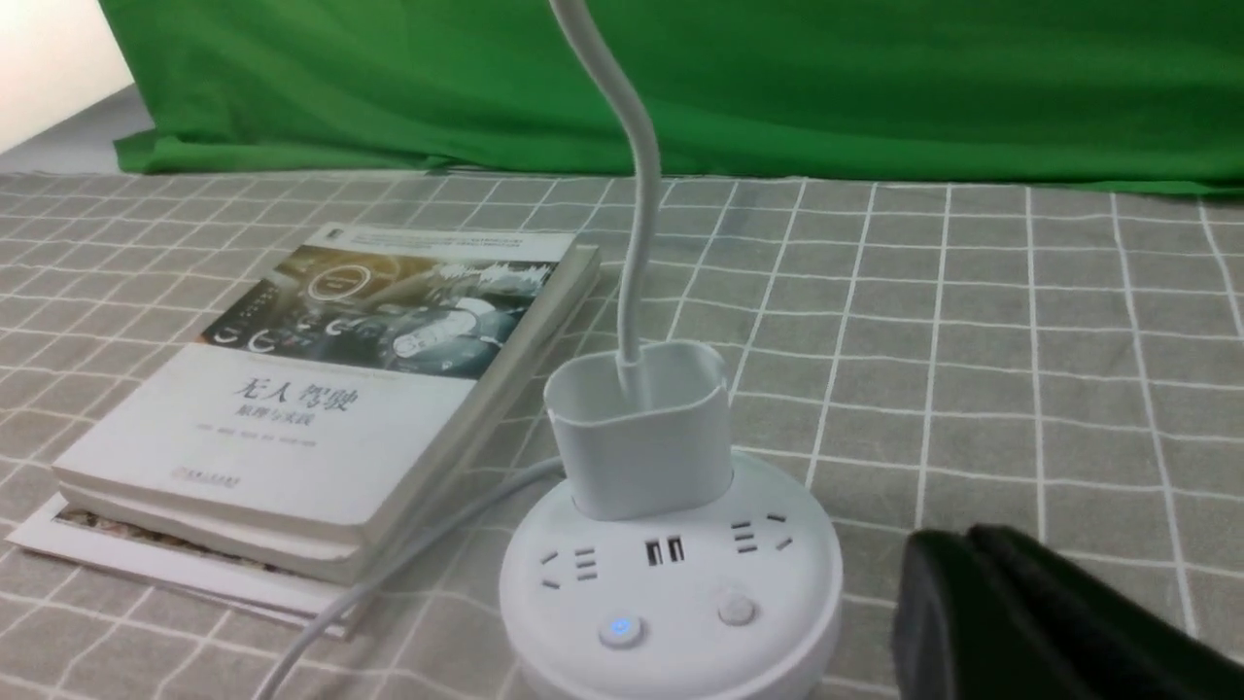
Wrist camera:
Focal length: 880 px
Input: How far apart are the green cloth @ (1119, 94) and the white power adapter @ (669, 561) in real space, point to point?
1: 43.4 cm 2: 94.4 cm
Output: 1
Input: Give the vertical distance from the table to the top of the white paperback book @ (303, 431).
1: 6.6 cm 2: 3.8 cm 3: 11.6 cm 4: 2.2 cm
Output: 2
